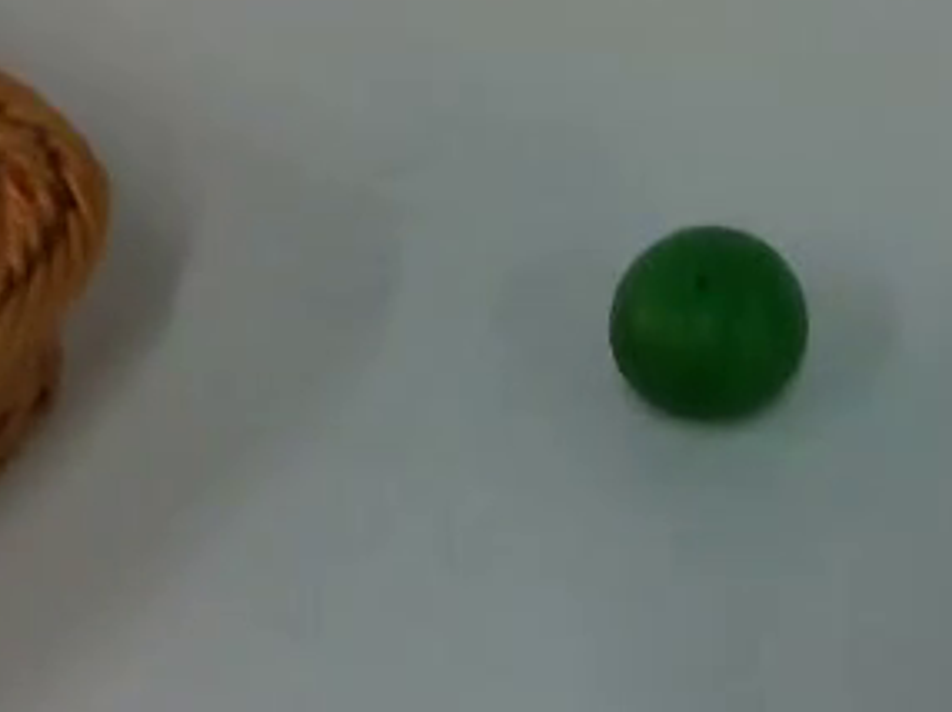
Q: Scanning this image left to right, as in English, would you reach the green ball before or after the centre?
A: after
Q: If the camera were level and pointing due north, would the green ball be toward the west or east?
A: east
